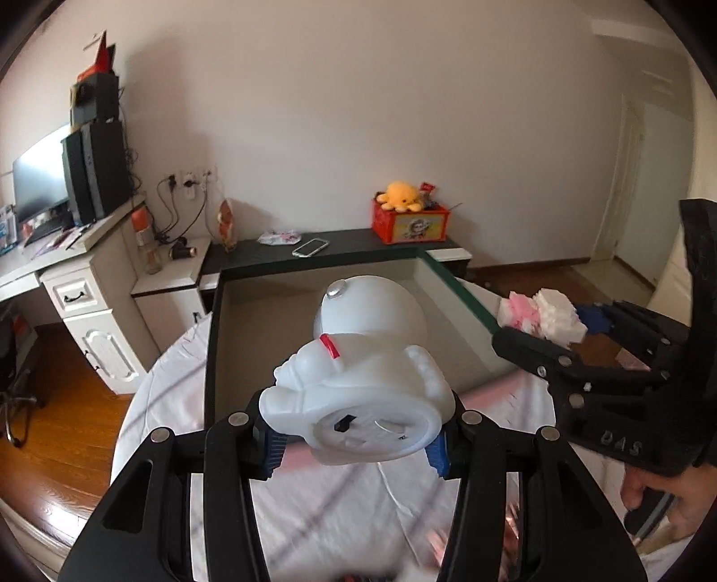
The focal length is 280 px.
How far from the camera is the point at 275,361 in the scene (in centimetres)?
26.7

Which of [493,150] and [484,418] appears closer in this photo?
[484,418]

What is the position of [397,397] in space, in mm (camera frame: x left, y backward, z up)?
(-12, -69, -27)

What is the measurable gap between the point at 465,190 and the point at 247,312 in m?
1.437

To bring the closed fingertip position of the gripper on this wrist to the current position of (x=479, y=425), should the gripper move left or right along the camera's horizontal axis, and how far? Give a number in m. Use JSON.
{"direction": "right", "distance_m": 0.040}

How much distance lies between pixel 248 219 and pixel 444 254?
891 mm

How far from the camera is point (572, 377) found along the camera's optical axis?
0.087 metres

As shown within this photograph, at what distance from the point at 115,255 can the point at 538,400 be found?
1152 millimetres

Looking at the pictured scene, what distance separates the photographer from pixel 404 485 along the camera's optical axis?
0.570 feet

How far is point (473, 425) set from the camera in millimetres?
74

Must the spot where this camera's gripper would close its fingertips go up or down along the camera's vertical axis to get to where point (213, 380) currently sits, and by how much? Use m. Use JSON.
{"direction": "down", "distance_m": 0.032}

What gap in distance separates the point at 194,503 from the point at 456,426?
204 millimetres

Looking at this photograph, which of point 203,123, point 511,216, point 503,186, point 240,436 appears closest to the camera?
point 240,436

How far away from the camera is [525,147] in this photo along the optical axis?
4.266ft

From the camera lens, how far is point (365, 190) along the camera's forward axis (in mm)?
1239

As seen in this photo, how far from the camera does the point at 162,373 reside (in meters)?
0.239

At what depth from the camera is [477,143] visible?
4.029 feet

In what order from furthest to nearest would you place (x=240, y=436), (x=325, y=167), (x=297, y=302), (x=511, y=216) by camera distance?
(x=511, y=216) → (x=325, y=167) → (x=297, y=302) → (x=240, y=436)

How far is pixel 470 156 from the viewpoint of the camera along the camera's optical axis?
4.154ft

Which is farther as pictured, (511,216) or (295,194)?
(511,216)

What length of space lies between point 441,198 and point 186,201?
1.261 metres

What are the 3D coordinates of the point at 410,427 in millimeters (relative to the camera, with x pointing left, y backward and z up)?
(-18, -77, -41)

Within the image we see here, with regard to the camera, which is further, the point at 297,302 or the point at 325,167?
the point at 325,167

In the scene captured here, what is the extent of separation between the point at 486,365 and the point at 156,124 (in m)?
1.339

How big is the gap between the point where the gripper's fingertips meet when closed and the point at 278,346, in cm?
17.2

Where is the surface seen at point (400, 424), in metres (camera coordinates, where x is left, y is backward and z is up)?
(-0.015, -0.077, -0.040)

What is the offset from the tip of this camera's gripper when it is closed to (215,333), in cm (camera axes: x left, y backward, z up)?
(12.6, -10.2, -0.2)
